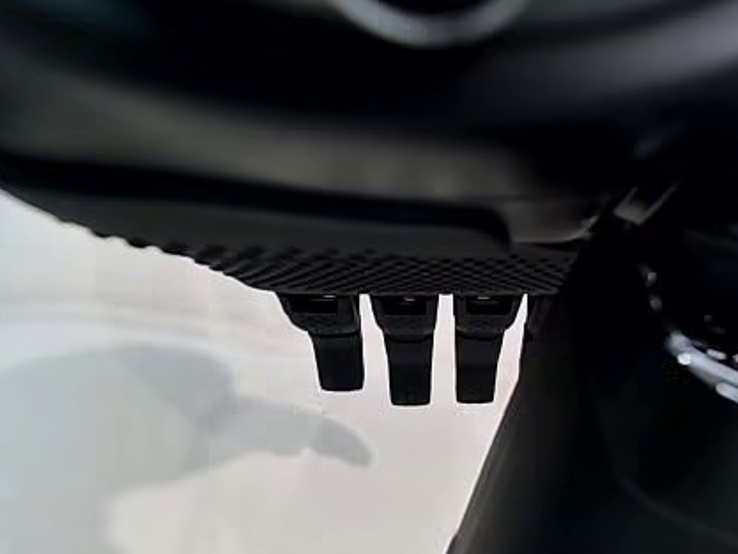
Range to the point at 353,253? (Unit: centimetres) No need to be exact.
about 8 cm
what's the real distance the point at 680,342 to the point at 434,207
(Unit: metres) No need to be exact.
about 0.03 m
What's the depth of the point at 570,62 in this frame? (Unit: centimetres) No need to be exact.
about 5 cm
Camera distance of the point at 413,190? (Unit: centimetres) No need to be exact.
about 6 cm
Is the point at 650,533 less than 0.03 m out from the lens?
no
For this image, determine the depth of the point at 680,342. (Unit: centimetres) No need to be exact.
about 5 cm
